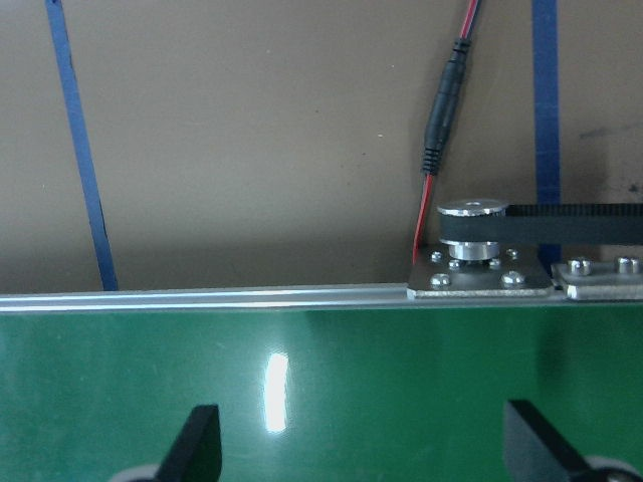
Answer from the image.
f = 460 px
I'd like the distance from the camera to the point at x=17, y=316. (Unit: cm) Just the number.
20.9

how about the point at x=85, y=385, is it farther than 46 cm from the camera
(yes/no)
no

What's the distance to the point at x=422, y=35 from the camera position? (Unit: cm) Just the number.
20.8

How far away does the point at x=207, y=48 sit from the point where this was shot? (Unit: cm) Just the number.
23.3

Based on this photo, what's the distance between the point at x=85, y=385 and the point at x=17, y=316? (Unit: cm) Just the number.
4.4

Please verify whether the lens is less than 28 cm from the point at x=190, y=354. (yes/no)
yes

